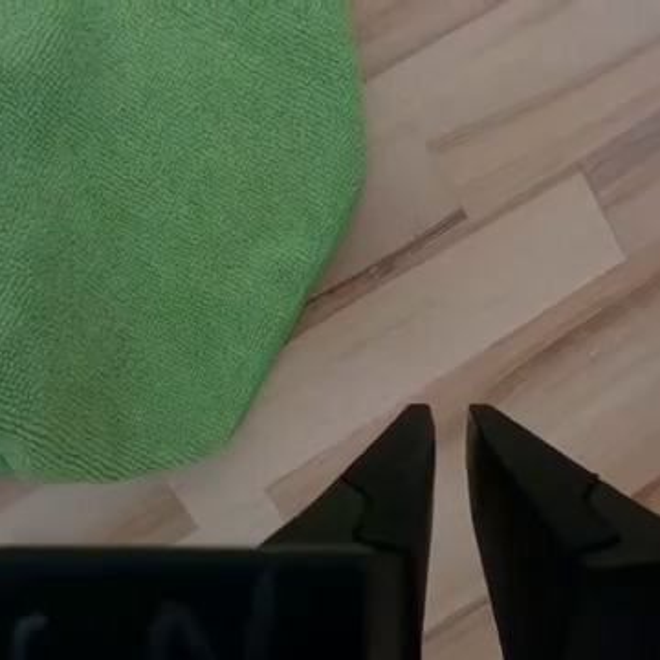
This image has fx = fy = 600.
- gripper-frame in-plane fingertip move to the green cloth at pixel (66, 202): left by 12.3 cm and up by 3.0 cm
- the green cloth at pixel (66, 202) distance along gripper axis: 10.5 cm
